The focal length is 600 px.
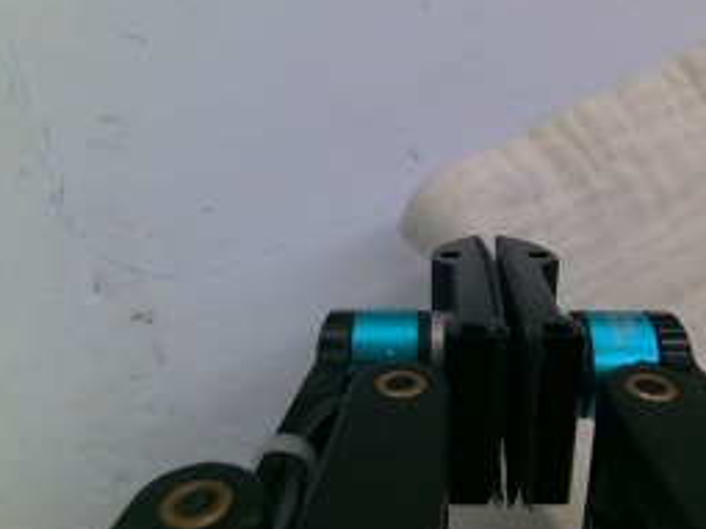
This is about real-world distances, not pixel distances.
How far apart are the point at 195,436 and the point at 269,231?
0.180 ft

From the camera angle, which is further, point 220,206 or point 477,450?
point 220,206

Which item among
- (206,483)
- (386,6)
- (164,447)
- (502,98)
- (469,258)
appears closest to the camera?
(206,483)

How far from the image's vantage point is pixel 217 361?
14.3 cm

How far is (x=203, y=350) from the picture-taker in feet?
0.47

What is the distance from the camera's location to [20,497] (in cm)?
12.7

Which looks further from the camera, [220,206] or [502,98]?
[502,98]

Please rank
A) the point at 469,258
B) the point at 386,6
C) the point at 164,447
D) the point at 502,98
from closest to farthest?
the point at 469,258 → the point at 164,447 → the point at 502,98 → the point at 386,6

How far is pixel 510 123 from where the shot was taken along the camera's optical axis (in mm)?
186

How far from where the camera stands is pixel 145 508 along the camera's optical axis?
0.194 feet

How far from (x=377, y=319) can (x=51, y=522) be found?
0.08m

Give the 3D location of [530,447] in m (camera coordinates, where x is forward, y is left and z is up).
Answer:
(0.078, -0.024, -0.024)

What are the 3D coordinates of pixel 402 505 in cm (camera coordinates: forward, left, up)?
(5.4, -0.5, -2.2)

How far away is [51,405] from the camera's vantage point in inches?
5.39

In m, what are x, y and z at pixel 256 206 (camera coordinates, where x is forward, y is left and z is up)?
(0.166, 0.025, 0.016)

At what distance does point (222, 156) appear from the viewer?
176 mm

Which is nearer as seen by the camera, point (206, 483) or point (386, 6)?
point (206, 483)

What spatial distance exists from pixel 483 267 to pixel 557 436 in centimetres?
3.0

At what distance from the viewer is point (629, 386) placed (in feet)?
0.22

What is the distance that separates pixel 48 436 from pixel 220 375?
36 mm

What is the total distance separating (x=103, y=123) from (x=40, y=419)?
8.6 centimetres

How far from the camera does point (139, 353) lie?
0.470 feet

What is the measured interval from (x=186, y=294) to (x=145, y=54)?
0.09 m
